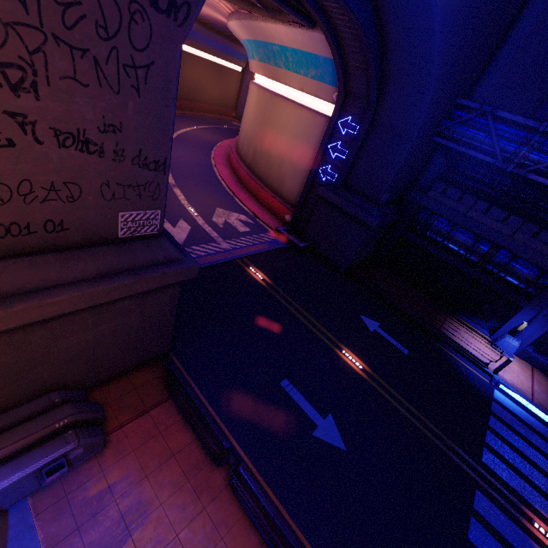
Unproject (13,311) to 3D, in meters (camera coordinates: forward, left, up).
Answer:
(4.67, 4.44, -0.63)

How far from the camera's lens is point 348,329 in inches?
540

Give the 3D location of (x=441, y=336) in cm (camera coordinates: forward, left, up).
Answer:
(1548, -946, -356)

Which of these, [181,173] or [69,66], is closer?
[69,66]

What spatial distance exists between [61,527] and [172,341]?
5.21 m

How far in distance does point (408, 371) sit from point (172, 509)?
1074 cm

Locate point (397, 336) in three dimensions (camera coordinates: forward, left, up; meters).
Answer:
(14.51, -6.55, -3.33)

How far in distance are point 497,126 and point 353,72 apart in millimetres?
8132

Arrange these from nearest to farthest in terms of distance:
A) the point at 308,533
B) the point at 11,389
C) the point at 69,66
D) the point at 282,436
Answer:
the point at 69,66
the point at 11,389
the point at 308,533
the point at 282,436

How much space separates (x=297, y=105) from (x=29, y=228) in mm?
18924

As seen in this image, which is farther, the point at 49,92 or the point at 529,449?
the point at 529,449

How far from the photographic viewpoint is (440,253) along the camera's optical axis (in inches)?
699

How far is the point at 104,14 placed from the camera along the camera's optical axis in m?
3.82

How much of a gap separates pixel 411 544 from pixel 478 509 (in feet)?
10.1

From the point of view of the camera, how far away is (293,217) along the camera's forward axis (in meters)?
20.0

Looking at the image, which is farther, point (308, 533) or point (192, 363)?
point (192, 363)

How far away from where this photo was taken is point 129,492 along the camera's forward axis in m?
6.25

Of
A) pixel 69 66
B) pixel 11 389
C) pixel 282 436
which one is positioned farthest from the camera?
pixel 282 436

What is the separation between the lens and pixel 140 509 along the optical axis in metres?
6.09

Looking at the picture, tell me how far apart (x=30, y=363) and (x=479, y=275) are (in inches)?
819

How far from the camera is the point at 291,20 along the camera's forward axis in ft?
41.0

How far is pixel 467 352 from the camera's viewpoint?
15109 mm

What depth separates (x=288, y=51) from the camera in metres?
17.3
